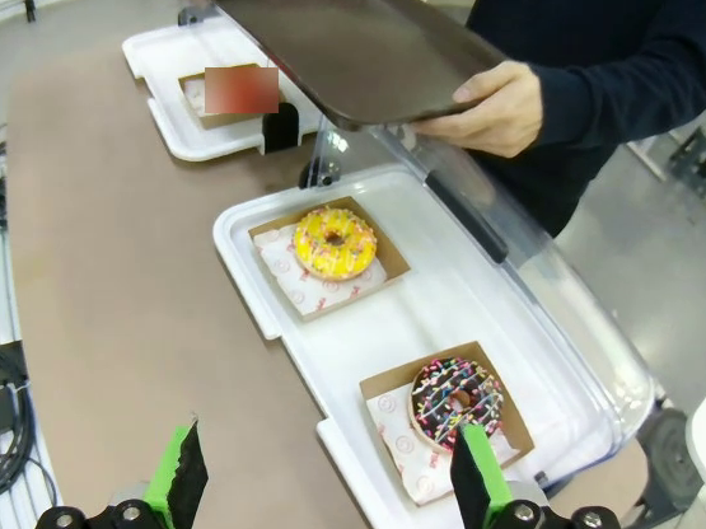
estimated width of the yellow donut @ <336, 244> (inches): 3.6
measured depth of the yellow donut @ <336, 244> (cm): 51.8
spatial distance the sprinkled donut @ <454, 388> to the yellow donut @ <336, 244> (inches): 8.2
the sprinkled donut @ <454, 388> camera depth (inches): 16.8
